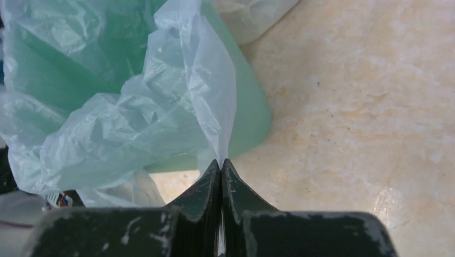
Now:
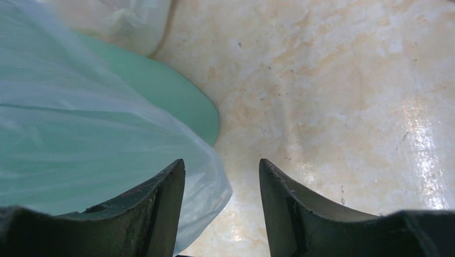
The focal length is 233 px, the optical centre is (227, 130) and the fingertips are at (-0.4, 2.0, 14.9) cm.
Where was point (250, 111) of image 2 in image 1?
[298, 139]
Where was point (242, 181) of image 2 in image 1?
[260, 187]
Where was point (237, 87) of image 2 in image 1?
[298, 114]
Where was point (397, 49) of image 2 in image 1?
[435, 159]
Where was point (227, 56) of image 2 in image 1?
[303, 86]
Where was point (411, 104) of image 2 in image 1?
[424, 203]
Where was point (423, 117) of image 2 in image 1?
[427, 217]
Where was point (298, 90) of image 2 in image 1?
[345, 145]
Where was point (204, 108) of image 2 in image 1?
[262, 116]
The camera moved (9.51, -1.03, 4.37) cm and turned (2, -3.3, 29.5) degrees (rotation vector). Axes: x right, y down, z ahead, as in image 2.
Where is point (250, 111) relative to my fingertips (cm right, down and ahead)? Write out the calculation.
Same point in image 1: (298, 139)
Lens distortion: small
Without the rotation = (298, 139) rotated by (-2, 3.3, -29.5) degrees = (309, 107)
Parallax in x = 309 − 250 = 59 px
Pixels from centre = 309 − 227 = 82 px
Depth = (focal length × move right − pixels from centre × move ahead) ÷ parallax = (233 × 9.51 − 82 × 4.37) ÷ 59 = (2215.83 − 358.34) ÷ 59 = 1857.49 ÷ 59 = 31.5 cm
Right of the camera = (x − centre x) × depth ÷ focal length = (250 − 227) × 31.5 ÷ 233 = 3.1 cm
Down from the camera = (y − centre y) × depth ÷ focal length = (111 − 130) × 31.5 ÷ 233 = -2.6 cm
From the fingertips = (right, down, depth) − fingertips = (3.1, -2.6, 31.5) − (-0.4, 2.0, 14.9) = (3.5, -4.6, 16.6) cm
Between the fingers? no
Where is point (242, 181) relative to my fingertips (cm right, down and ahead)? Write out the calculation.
Same point in image 1: (260, 187)
Lens distortion: small
Without the rotation = (260, 187) rotated by (-2, 3.3, -29.5) degrees = (300, 168)
Parallax in x = 300 − 242 = 58 px
Pixels from centre = 300 − 227 = 73 px
Depth = (focal length × move right − pixels from centre × move ahead) ÷ parallax = (233 × 9.51 − 73 × 4.37) ÷ 58 = (2215.83 − 319.01) ÷ 58 = 1896.82 ÷ 58 = 32.7 cm
Right of the camera ≈ 2.0 cm
Down from the camera ≈ 7.3 cm
From the fingertips = (right, down, depth) − fingertips = (2.0, 7.3, 32.7) − (-0.4, 2.0, 14.9) = (2.4, 5.3, 17.8) cm
Between the fingers? no
